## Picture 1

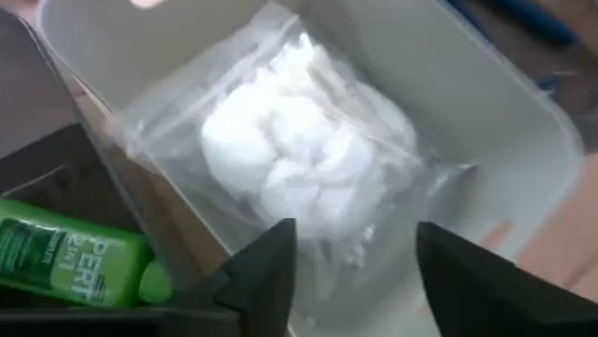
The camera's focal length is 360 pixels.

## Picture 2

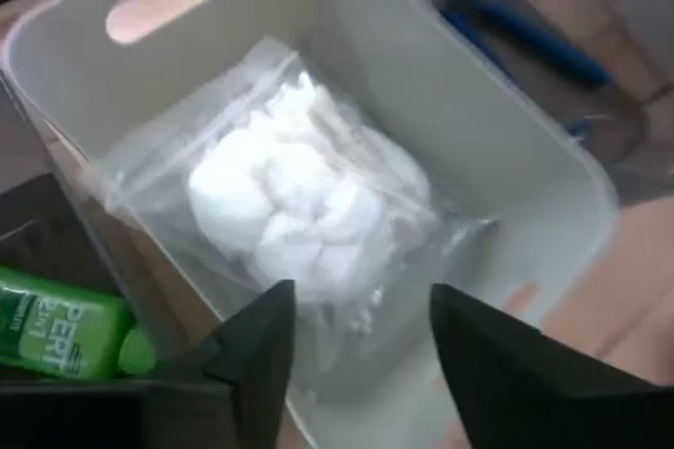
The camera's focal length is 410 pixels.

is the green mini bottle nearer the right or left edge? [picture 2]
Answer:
left
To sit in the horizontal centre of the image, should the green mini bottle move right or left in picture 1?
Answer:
right
